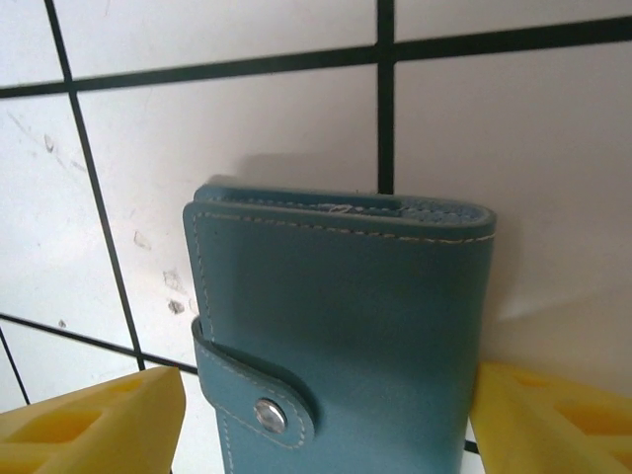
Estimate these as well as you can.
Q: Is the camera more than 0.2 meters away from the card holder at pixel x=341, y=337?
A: No
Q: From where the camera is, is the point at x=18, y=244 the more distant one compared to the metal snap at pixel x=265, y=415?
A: Yes
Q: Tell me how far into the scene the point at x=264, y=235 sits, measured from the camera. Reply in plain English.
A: It's roughly 0.086 meters from the lens.
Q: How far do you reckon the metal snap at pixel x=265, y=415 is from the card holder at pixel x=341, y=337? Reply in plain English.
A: approx 0.035 meters
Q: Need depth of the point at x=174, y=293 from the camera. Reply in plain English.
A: Depth: 0.134 meters.
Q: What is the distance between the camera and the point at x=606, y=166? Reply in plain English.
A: 0.072 meters.
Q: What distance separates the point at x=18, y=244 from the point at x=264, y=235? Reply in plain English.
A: Estimated: 0.139 meters.
